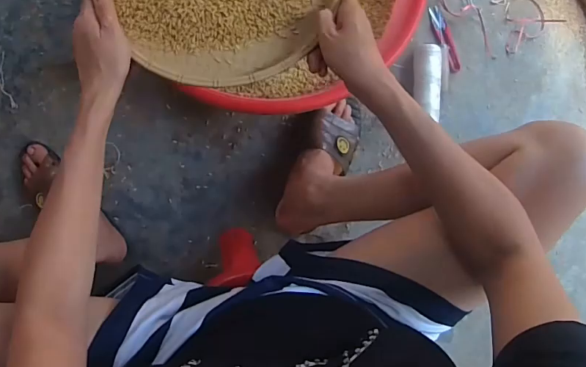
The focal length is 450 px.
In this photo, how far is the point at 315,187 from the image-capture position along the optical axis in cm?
60.7

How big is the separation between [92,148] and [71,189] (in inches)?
1.74

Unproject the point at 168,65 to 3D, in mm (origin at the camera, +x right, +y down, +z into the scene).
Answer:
(-122, -114, 420)

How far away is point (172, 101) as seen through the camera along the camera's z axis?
2.162 feet

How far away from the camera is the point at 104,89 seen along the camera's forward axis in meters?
0.381

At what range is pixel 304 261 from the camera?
53.7 centimetres

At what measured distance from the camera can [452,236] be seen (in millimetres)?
426

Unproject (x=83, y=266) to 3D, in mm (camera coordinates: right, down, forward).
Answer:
(-192, 85, 388)

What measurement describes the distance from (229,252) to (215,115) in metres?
0.210

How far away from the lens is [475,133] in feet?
2.498

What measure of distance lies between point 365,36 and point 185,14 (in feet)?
0.584

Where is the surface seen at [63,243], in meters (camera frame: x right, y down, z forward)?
(-0.202, 0.062, 0.366)

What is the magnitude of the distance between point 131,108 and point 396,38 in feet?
1.333

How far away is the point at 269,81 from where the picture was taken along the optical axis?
0.592 metres

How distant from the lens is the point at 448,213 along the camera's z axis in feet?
1.358

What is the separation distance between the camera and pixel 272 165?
0.702 m
